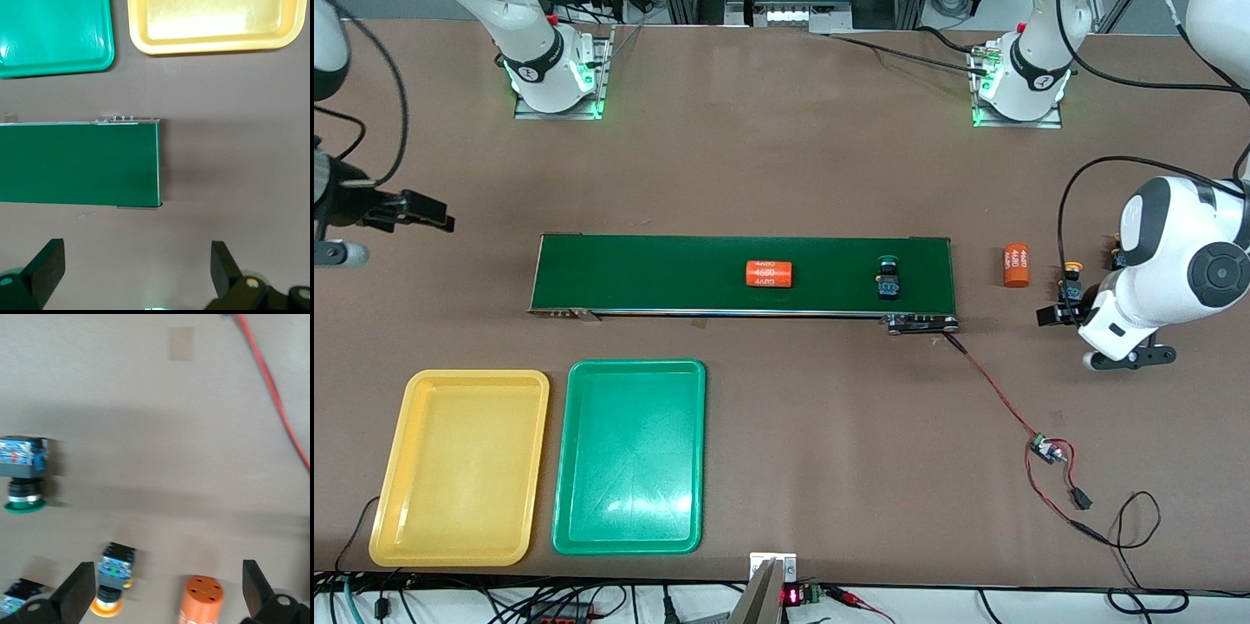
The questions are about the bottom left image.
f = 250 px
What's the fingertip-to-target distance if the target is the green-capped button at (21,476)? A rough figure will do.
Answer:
19 centimeters
